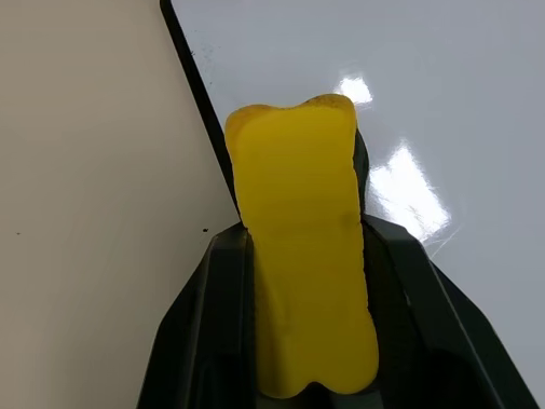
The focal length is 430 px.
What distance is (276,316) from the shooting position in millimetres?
83

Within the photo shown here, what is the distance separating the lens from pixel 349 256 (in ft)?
0.275

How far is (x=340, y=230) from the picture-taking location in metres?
0.085

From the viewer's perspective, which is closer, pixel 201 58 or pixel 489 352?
pixel 489 352

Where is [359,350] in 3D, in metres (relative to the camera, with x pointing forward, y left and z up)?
(0.080, -0.016, -0.027)

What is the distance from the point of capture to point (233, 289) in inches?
2.75

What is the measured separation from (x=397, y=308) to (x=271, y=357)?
0.027 m

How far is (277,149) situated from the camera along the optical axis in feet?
0.296

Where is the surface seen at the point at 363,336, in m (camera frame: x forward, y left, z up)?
(0.081, -0.017, -0.025)

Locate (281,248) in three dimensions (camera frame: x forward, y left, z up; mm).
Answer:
(85, -2, -9)

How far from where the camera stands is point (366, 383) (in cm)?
7.9

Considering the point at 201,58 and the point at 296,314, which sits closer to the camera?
the point at 296,314

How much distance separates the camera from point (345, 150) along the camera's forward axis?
0.294 feet

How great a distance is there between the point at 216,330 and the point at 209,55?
0.091 metres

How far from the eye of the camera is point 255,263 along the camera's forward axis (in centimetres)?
8.5

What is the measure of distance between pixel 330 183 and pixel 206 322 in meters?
0.039

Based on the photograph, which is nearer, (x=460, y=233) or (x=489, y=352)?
(x=489, y=352)

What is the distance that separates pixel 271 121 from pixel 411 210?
45 millimetres

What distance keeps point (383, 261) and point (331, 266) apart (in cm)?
1.1

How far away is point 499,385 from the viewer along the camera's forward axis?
0.196 ft
